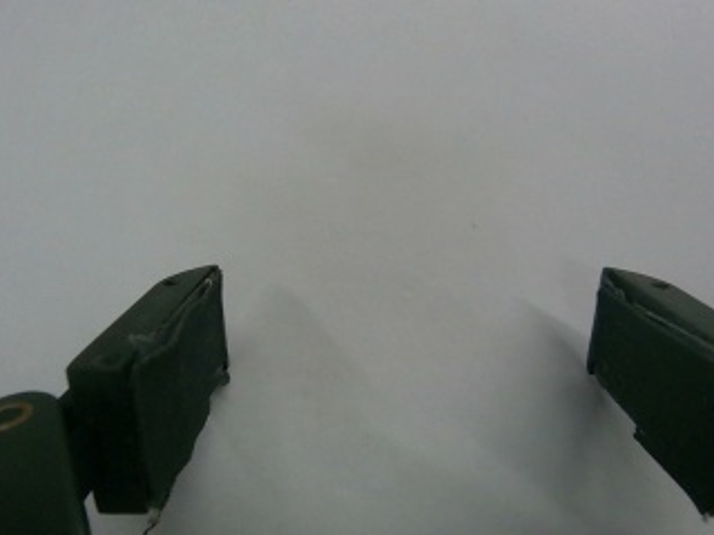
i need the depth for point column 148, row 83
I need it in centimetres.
14.5 centimetres.

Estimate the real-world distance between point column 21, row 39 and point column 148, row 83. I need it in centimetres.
4.7 centimetres.

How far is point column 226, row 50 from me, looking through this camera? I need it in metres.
0.153 metres.

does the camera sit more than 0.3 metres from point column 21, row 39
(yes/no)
No.

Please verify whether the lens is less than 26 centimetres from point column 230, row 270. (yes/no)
Yes.

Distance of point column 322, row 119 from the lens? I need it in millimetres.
139 millimetres.

